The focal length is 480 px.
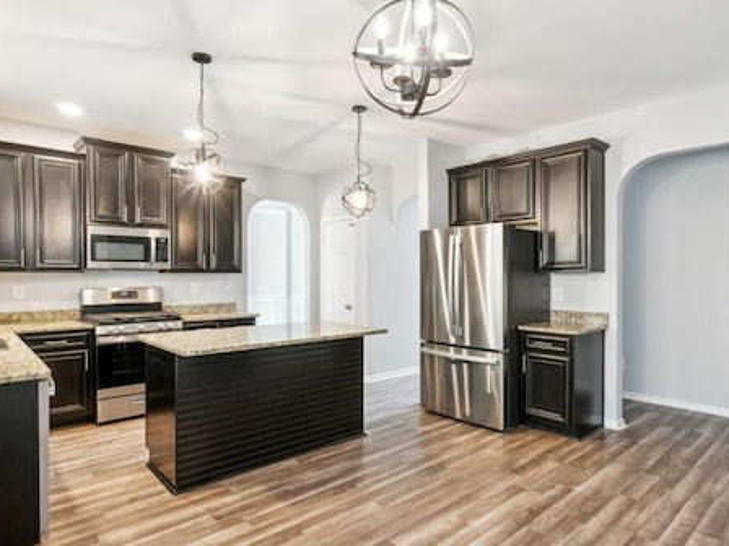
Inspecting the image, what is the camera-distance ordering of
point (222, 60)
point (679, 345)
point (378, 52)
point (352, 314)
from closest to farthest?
point (378, 52) < point (222, 60) < point (679, 345) < point (352, 314)

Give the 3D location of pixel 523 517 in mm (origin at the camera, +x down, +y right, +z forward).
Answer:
(1372, 887, 2673)

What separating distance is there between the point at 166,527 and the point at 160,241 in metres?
3.07

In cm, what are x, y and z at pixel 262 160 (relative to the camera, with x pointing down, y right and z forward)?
(-140, -126, 598)

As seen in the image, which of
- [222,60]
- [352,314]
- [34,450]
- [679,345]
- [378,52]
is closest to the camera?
[378,52]

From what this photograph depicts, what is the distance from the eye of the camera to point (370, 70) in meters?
3.46

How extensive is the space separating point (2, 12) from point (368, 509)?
348 centimetres

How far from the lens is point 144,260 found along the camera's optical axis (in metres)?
4.80

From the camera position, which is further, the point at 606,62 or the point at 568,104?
the point at 568,104

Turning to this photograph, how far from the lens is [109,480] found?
123 inches

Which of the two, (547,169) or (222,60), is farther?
(547,169)

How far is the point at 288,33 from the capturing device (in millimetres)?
2920

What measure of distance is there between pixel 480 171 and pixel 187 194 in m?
3.07

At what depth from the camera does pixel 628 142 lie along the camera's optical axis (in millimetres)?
4238

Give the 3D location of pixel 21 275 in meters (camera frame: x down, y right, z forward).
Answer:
(0.03, -3.23, 4.49)

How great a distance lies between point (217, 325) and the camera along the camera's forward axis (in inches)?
202

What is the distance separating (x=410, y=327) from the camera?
6.54 m

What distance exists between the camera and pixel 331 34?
2939 mm

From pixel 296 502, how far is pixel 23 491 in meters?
1.38

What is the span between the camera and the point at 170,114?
4.41 m

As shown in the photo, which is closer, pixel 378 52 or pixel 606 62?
pixel 378 52

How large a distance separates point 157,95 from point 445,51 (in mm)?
3003

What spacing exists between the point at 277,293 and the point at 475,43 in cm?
622
